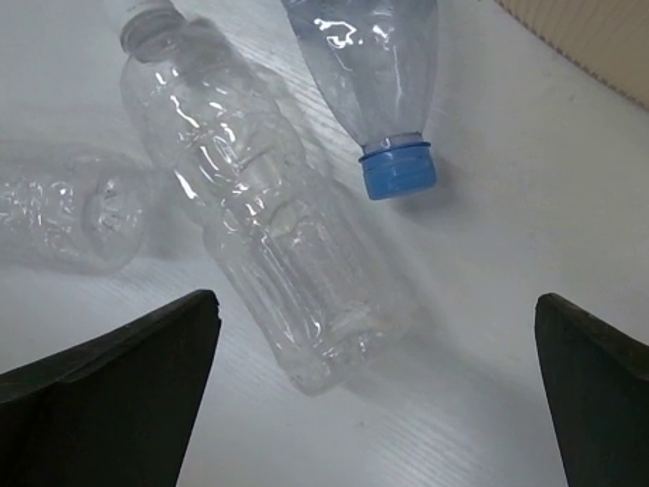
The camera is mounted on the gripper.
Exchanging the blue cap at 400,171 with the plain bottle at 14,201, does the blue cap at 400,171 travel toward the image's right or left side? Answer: Left
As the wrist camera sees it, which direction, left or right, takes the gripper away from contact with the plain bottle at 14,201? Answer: Right
